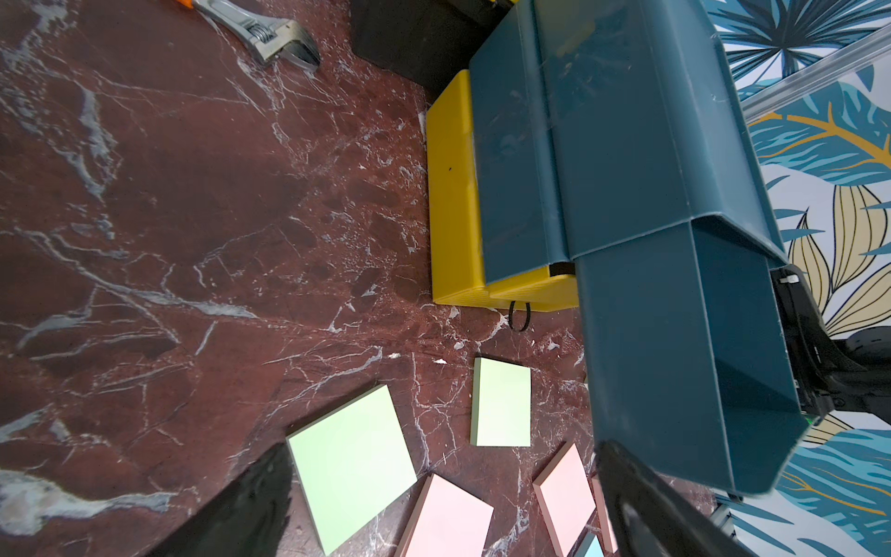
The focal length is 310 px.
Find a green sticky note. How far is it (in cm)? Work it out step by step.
Pixel: (351, 451)
Edge pixels: (301, 487), (408, 452)
Span in the image = √((408 - 301)² + (487 - 452)²) = 113 px
True span ≈ 7.9 cm
Distance from the camera = focal length · true span / span in the image = 310 · 7.9 / 113 = 21.7 cm
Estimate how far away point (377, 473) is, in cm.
23.7
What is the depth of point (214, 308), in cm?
20.7
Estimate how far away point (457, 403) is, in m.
0.30
